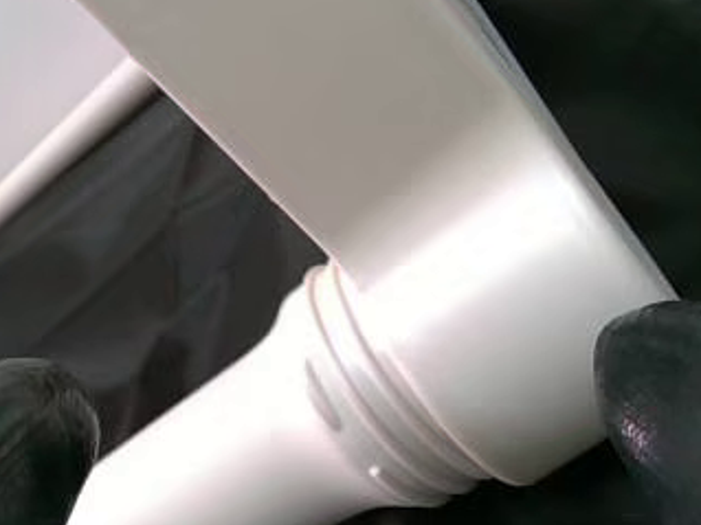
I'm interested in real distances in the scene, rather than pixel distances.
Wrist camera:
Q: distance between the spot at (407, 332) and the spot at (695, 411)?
0.043 meters
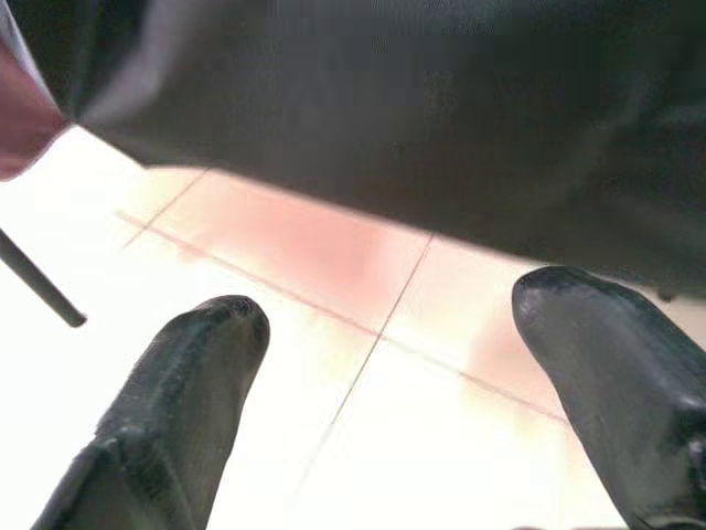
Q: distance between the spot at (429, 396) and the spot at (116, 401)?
0.700 meters
